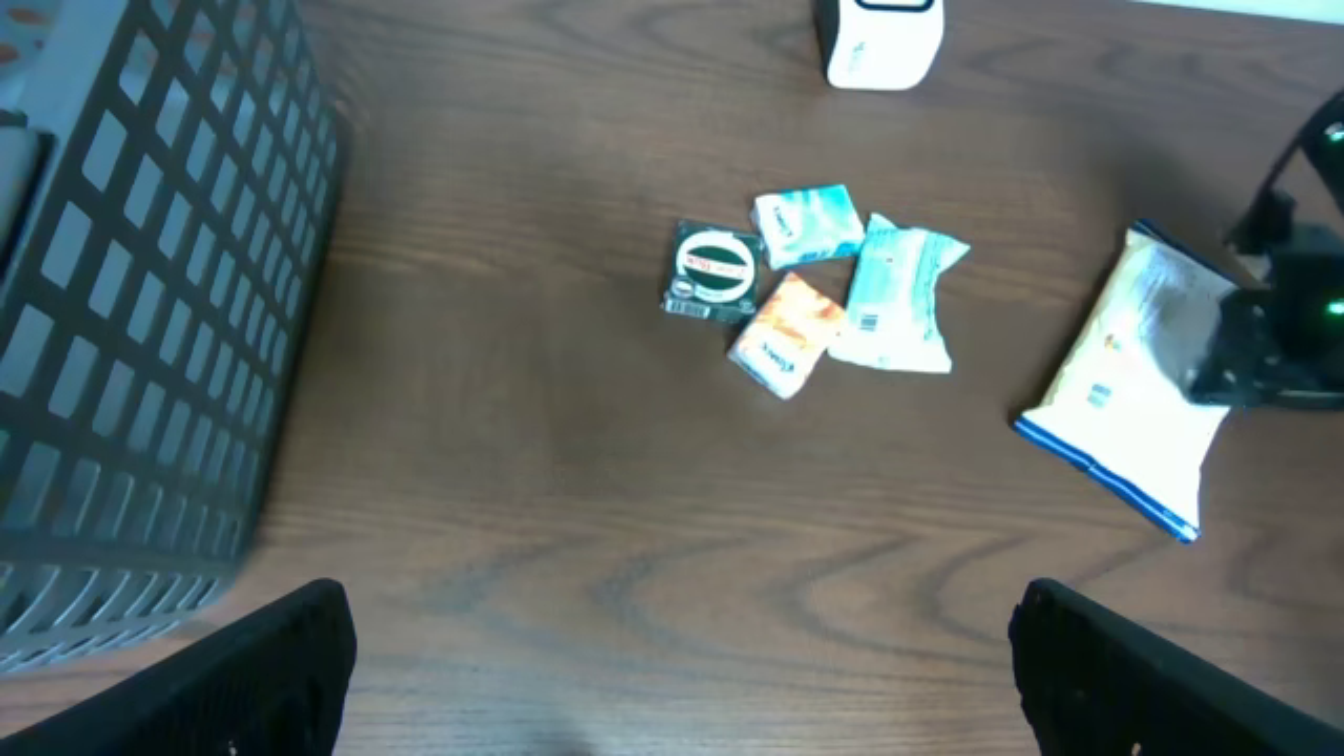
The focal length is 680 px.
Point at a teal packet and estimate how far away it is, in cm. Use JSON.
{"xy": [710, 286], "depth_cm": 47.5}
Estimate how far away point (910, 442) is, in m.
0.481
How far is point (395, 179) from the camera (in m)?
0.495
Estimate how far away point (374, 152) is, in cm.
50.0
